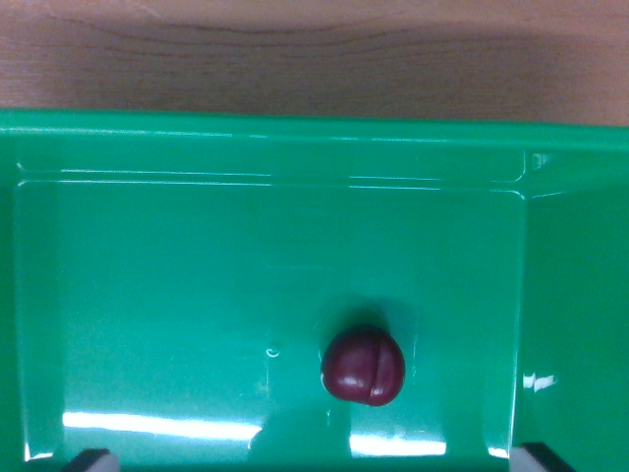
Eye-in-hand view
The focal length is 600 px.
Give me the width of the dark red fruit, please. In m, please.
Approx. 0.052 metres.
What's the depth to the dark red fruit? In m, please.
Approx. 0.379 metres.
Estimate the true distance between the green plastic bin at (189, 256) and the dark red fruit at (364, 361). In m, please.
Approx. 0.136 metres.
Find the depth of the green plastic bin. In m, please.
Approx. 0.405 metres.
